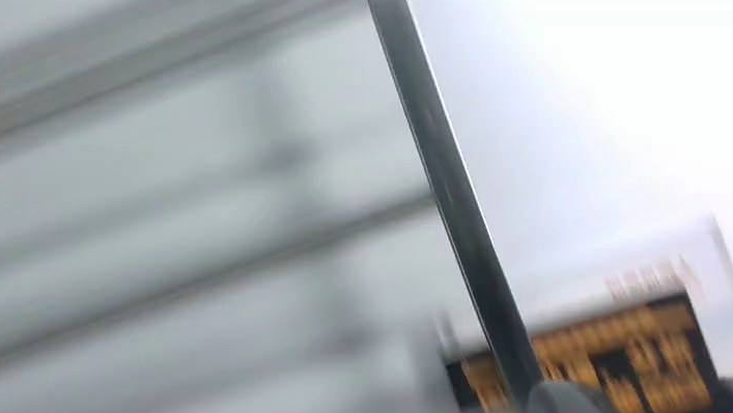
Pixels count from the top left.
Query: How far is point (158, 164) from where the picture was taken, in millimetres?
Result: 634 mm
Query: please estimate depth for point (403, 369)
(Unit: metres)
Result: 0.623 m
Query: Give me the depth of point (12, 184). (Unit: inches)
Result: 25.4 in
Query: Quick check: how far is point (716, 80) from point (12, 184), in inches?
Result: 18.2 in
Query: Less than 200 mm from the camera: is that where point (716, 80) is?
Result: No
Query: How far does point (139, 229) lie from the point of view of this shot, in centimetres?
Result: 63.7 cm
